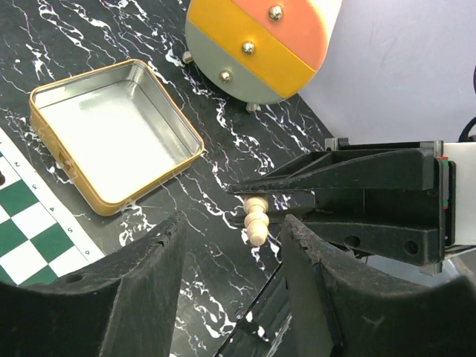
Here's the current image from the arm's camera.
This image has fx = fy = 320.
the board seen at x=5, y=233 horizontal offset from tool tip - left by 273mm
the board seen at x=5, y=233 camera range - 377mm
